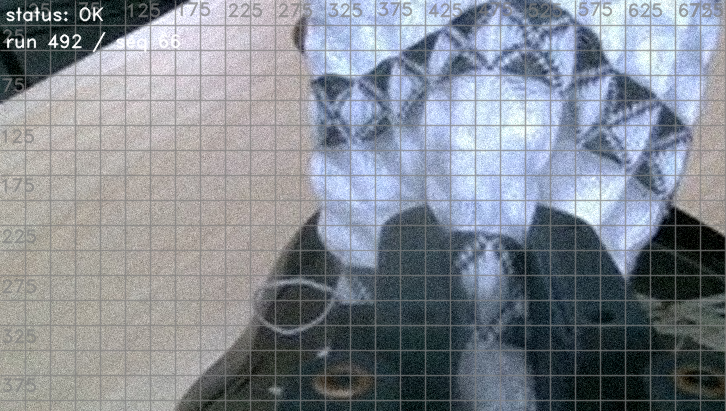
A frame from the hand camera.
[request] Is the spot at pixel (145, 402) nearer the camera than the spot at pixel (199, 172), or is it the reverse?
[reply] the spot at pixel (145, 402)
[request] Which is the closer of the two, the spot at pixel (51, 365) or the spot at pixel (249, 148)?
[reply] the spot at pixel (51, 365)
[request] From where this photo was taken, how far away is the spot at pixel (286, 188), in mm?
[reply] 427mm
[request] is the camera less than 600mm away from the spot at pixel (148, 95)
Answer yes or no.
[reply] yes
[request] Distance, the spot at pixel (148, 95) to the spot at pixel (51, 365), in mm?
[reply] 174mm
